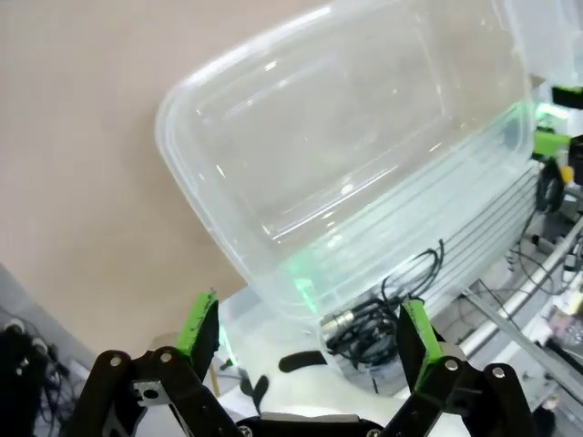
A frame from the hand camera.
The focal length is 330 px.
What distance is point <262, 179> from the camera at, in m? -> ~0.31 meters
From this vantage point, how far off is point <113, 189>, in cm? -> ~27 centimeters
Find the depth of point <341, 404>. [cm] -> ~31 centimeters
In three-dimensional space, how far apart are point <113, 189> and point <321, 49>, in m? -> ~0.23 meters
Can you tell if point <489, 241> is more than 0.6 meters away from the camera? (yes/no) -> yes
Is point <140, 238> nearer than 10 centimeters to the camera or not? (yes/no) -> no
